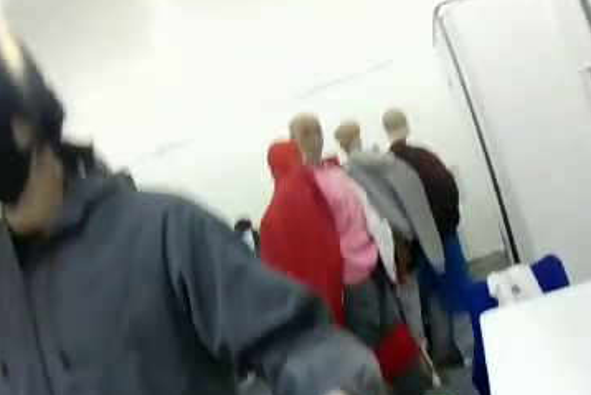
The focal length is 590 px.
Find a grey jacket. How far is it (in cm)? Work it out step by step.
Pixel: (390, 182)
Edge pixels: (367, 152), (443, 256)
Apparent size = sqrt((443 - 367)**2 + (256 - 152)**2) = 129 px
Physical size ~ 73.9 cm
Depth = focal length * physical size / apparent size = 590 * 73.9 / 129 = 338.0 cm
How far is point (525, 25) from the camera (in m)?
3.129
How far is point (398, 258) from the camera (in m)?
3.326
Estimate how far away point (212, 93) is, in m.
6.524
